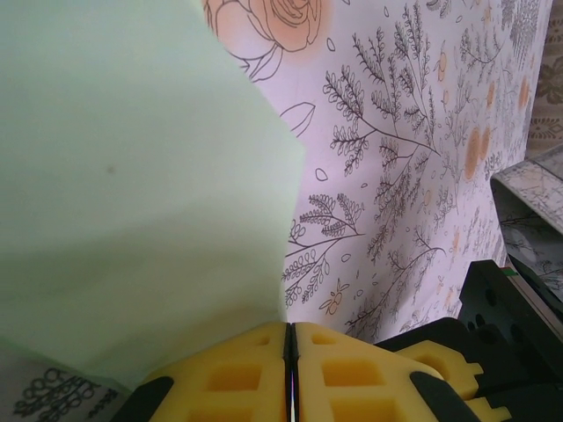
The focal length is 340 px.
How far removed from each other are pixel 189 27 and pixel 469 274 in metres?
0.138

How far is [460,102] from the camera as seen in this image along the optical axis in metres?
0.206

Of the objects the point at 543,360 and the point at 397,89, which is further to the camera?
the point at 397,89

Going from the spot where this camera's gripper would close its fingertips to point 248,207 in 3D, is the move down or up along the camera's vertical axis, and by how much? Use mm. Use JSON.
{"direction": "up", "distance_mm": 35}

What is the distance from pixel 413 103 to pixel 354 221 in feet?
0.210

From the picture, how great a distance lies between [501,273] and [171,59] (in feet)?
0.454

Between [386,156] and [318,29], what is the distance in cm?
6.2

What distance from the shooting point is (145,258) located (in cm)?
6.2

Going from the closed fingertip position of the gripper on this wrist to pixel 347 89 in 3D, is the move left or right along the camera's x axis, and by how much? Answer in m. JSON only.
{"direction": "right", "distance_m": 0.018}

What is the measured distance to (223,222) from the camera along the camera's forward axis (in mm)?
75

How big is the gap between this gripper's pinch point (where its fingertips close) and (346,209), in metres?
0.048

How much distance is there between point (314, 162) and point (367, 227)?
47 millimetres

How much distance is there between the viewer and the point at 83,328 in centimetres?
5.6

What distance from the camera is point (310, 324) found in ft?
0.284

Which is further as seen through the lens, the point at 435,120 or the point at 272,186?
the point at 435,120

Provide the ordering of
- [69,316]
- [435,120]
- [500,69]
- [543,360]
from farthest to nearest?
[500,69] → [435,120] → [543,360] → [69,316]

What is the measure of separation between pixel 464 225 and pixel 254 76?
252mm

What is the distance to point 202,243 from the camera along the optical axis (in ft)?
0.233

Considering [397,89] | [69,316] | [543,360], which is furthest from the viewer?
[397,89]

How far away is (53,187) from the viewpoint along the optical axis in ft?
0.164

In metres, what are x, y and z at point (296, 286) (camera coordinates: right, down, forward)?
(0.003, 0.023, 0.104)

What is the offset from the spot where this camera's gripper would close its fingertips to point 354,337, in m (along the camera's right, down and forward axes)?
(0.028, 0.019, 0.050)

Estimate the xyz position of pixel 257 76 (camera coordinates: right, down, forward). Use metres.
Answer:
(-0.006, -0.031, 0.078)

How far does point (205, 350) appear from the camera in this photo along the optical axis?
7.5 cm

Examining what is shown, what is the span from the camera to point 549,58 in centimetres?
50.9

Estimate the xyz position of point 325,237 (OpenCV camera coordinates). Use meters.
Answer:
(0.014, 0.009, 0.113)
